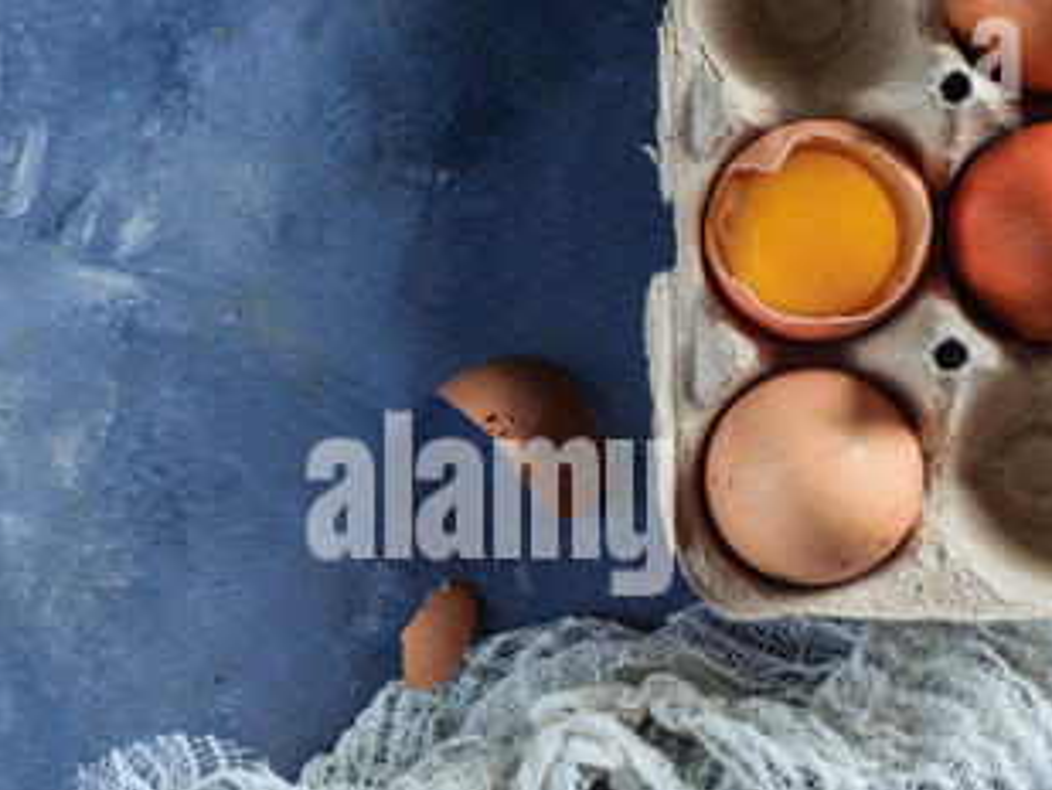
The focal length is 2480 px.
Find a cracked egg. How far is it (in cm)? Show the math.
Position in the image: (818, 229)
Edge pixels: (716, 277), (924, 185)
Apparent size = sqrt((924 - 716)**2 + (277 - 185)**2) = 227 px
Physical size ~ 4.5 cm
Distance = focal length * physical size / apparent size = 2480 * 4.5 / 227 = 49.2 cm
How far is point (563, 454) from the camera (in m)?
0.552
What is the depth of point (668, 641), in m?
0.555
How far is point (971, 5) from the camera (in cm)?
47.9
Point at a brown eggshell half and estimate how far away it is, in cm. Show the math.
Position in the image: (897, 188)
Edge pixels: (747, 318), (897, 148)
Apparent size = sqrt((897 - 747)**2 + (318 - 148)**2) = 227 px
Physical size ~ 4.4 cm
Distance = focal length * physical size / apparent size = 2480 * 4.4 / 227 = 48.1 cm
